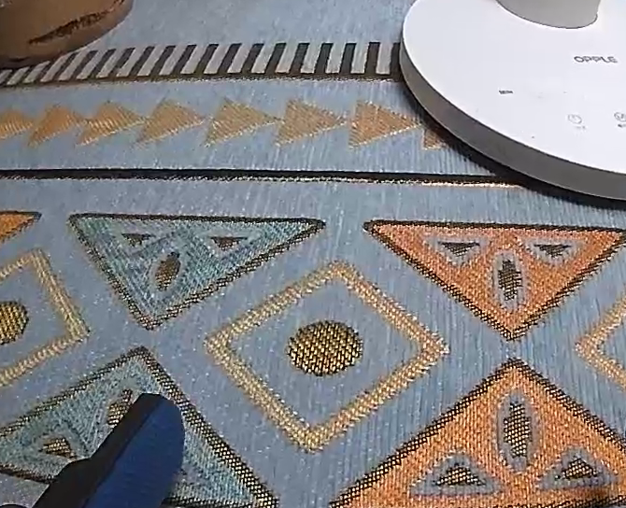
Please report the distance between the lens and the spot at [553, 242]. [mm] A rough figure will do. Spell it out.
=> One hundred seventy millimetres
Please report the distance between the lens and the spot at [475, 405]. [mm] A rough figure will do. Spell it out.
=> One hundred thirty-eight millimetres
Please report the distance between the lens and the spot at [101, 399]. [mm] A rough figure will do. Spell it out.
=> One hundred forty-five millimetres
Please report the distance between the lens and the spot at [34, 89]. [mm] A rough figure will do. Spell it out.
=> Two hundred forty-three millimetres
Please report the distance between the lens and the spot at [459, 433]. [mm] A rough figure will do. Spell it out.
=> One hundred thirty-four millimetres
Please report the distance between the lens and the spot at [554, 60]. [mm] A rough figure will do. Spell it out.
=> Two hundred eight millimetres
